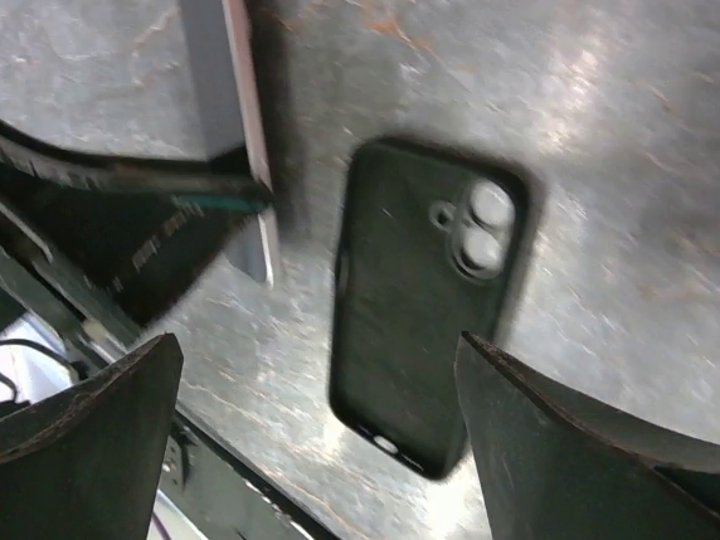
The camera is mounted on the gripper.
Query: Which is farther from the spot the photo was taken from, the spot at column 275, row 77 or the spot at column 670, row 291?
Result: the spot at column 275, row 77
